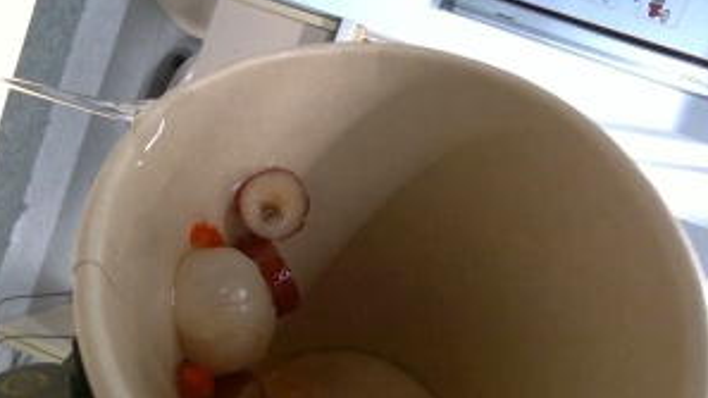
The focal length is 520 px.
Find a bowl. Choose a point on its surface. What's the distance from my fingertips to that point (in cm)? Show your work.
Where the fingertips would meet: pixel (339, 287), depth ≈ 11.2 cm
Bowl: pixel (427, 139), depth ≈ 10.6 cm
Forward = object depth − fingertip depth = 10.6 − 11.2 = -0.6 cm
Right of the fingertips ≈ 1.8 cm
Down from the fingertips ≈ -3.1 cm
Straight-line distance = √(forward² + right² + down²) = √((-0.6)² + 1.8² + (-3.1)²) = 3.6 cm
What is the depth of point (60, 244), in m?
1.753
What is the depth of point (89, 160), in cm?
172.1
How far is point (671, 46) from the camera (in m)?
1.304
